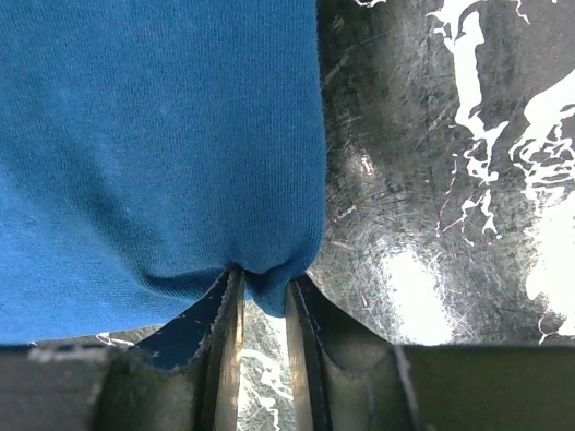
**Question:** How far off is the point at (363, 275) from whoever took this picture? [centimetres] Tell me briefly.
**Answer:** Depth: 15.5 centimeters.

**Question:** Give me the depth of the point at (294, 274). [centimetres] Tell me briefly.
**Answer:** 13.6 centimeters.

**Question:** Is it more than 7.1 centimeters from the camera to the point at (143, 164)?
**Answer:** Yes

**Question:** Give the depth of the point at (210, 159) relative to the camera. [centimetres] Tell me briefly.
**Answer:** Approximately 11.6 centimeters.

